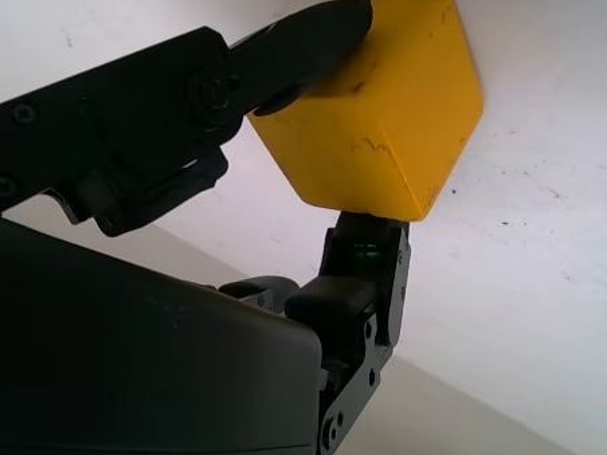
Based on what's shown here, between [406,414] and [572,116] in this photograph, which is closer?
[572,116]

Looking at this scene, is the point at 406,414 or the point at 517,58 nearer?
the point at 517,58

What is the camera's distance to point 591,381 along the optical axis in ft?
1.378

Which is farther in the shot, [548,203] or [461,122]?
[548,203]

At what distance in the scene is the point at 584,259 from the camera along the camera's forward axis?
0.250 metres

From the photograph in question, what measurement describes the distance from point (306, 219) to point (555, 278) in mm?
167

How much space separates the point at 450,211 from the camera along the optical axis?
0.268 metres

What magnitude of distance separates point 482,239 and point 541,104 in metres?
0.121

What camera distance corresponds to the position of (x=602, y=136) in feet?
0.562

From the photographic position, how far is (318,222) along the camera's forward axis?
37.7 cm

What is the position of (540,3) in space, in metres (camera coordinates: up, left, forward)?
(0.058, -0.062, 0.136)

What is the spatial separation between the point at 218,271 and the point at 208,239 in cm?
8.6

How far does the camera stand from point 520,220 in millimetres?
244

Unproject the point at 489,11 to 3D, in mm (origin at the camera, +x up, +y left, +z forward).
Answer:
(60, -52, 146)

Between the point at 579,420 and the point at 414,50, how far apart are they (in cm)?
55.9

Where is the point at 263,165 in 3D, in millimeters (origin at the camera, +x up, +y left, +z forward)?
(40, 25, 335)

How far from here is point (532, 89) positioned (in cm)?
16.6

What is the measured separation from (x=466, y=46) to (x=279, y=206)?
0.242 meters

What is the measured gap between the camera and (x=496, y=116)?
18.5cm

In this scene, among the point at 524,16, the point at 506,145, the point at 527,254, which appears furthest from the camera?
the point at 527,254

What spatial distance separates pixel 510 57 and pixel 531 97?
1.8 cm

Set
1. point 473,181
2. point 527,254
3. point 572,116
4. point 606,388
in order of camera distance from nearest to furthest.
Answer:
point 572,116
point 473,181
point 527,254
point 606,388

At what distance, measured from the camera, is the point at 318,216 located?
1.207ft
